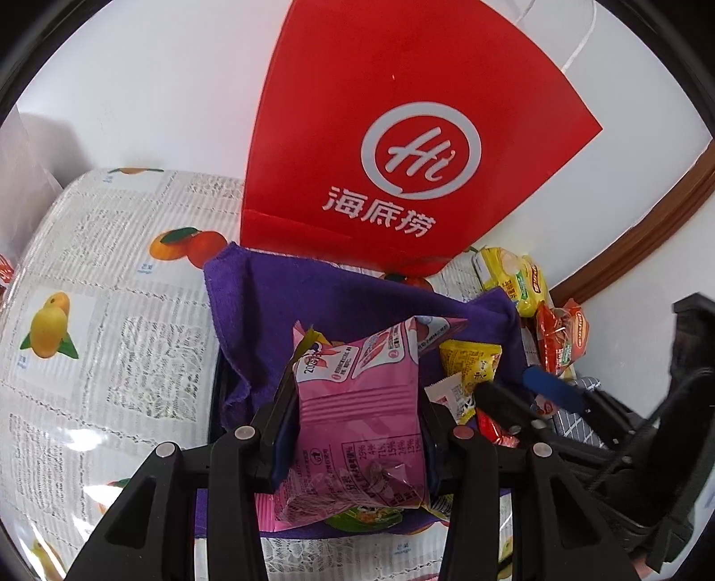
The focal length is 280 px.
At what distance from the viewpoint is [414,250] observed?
0.847 feet

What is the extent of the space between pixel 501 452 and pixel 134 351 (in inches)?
9.35

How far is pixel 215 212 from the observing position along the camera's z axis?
25.5cm

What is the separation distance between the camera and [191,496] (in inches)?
2.29

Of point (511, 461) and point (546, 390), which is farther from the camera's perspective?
point (546, 390)

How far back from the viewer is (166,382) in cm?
16.5

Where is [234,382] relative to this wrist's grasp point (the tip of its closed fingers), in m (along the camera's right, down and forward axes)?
(-0.078, 0.013, 0.036)

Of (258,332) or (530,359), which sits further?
(530,359)

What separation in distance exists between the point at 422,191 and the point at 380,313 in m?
0.119

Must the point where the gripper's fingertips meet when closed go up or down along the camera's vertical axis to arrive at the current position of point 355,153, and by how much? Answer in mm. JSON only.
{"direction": "up", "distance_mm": 138}

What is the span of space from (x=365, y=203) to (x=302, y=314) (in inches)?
4.13

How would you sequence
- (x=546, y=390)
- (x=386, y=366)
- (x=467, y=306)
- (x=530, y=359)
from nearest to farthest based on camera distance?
(x=386, y=366) → (x=546, y=390) → (x=467, y=306) → (x=530, y=359)

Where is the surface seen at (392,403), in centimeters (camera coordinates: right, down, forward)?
(1.2, 2.9, 8.2)

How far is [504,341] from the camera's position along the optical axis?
0.299 metres

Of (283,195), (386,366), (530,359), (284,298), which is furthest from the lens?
(530,359)

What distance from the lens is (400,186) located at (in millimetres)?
185

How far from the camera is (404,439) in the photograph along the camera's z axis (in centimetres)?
7.5

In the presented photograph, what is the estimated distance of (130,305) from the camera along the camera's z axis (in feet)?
0.576

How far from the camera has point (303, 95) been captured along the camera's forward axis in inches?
4.69

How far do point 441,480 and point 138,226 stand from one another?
313mm

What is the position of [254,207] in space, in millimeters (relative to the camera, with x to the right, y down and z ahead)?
(-82, -86, 206)

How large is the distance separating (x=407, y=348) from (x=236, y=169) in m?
0.306

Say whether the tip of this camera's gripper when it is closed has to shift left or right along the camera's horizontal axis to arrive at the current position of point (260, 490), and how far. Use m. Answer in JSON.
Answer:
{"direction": "left", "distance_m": 0.026}

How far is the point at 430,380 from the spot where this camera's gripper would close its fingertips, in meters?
0.146

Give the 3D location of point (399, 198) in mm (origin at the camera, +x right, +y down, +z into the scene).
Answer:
(36, -86, 197)

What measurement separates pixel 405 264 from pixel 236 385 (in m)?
0.204
